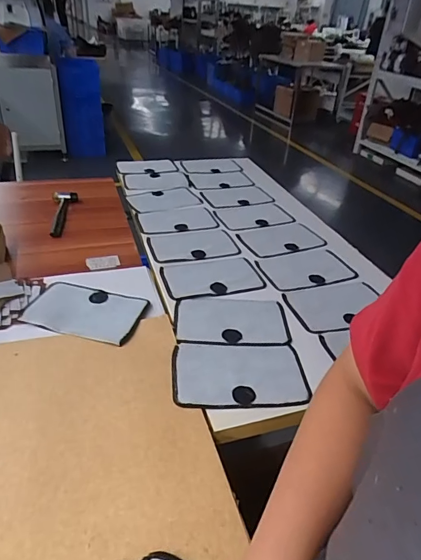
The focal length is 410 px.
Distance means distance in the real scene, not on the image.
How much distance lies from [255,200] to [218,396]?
0.762 meters

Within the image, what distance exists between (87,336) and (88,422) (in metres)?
0.185

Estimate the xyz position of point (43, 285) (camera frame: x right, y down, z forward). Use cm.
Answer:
(-34.7, 1.0, 84.8)

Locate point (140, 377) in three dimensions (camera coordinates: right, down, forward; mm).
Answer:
(-115, 160, 673)

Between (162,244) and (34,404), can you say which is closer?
(34,404)

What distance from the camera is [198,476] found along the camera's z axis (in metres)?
0.534

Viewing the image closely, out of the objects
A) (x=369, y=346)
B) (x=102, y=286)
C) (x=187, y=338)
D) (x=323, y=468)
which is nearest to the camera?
(x=369, y=346)

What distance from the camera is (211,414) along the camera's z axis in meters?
0.616

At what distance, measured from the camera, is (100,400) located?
63.0 centimetres

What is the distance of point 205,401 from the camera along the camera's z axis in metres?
0.632

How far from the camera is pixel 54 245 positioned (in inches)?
38.70

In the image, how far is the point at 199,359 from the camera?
0.709 meters

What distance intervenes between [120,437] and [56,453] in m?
0.086

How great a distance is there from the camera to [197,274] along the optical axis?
91.3 centimetres

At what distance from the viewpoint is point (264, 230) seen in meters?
1.113

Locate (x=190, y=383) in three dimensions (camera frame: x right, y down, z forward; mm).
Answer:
(-33, 167, 662)

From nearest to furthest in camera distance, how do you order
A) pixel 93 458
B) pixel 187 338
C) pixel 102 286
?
pixel 93 458
pixel 187 338
pixel 102 286

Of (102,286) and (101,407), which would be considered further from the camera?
(102,286)

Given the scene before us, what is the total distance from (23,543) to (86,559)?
0.075 m

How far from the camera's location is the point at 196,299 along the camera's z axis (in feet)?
2.772

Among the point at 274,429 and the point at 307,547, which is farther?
the point at 274,429

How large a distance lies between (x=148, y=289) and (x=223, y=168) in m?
0.761
